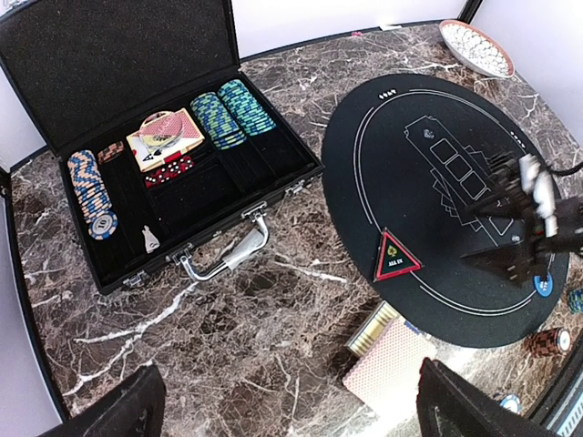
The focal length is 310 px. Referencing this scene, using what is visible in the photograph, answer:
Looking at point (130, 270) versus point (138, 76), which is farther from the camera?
point (138, 76)

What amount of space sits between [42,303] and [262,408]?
0.970 feet

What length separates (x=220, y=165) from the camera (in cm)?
38.2

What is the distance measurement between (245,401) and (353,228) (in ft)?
0.773

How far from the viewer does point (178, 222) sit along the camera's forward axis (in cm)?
34.7

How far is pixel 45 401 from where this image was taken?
0.267m

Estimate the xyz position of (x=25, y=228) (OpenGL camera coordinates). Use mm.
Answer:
(-363, -13, -334)

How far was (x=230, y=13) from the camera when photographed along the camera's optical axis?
352 millimetres

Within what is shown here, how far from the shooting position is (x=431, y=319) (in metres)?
0.336

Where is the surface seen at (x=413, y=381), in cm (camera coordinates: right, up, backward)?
(13.4, -16.8, -27.5)

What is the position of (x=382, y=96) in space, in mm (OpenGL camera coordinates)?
(163, 203, -473)

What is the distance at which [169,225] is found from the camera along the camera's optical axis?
1.129 ft

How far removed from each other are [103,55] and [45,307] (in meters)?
0.319

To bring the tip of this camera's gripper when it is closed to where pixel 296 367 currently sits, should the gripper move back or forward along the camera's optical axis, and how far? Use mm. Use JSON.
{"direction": "forward", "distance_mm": 215}

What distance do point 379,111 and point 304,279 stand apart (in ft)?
0.957

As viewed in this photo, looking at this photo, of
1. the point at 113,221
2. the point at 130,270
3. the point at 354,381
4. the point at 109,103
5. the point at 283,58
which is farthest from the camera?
the point at 283,58

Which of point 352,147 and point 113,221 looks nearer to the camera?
point 113,221

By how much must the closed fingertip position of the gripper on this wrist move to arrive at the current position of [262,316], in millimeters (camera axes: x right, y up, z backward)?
(-25, -50, -234)

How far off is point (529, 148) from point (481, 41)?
1.079ft

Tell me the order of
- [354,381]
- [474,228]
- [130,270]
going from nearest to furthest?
[354,381], [130,270], [474,228]

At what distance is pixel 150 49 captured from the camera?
335 millimetres

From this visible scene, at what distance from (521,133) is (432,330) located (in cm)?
46.2

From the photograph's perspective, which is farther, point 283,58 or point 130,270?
point 283,58

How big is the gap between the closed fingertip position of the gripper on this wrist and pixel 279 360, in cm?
23.7

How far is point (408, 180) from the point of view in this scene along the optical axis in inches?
16.17

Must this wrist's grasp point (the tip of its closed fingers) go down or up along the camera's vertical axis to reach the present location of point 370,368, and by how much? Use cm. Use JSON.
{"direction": "down", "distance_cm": 9.4}

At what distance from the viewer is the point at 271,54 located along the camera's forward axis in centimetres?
49.9
